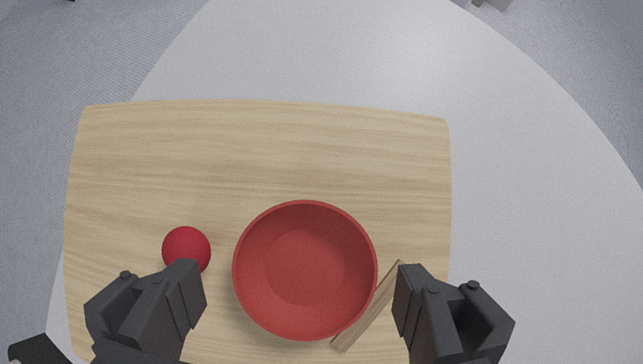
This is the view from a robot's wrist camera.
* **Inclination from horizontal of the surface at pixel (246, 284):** 55°
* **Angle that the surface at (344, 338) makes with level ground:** 0°
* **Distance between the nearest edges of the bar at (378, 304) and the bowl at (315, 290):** 1.7cm
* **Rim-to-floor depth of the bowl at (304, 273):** 2.5cm
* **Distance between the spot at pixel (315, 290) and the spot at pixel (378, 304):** 5.8cm
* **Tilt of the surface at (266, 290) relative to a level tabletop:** 37°
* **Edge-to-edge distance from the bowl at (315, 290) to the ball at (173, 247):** 2.2cm
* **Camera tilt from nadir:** 9°
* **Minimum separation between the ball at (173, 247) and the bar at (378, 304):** 12.6cm
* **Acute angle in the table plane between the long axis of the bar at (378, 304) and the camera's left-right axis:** 51°
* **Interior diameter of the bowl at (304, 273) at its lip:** 10.6cm
